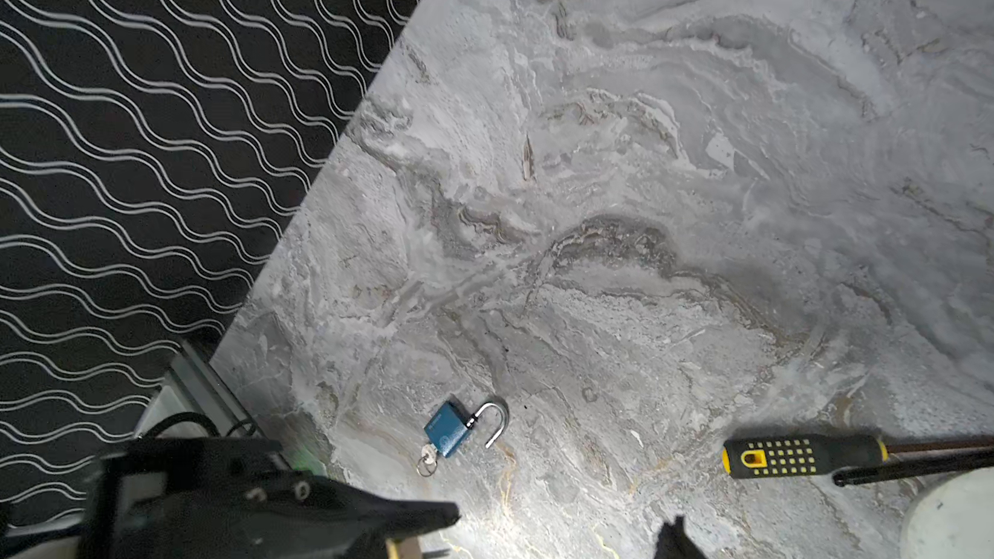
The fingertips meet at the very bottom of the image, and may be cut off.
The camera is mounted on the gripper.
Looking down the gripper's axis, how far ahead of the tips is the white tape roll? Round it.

0.10 m

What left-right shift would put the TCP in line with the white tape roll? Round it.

0.28 m right

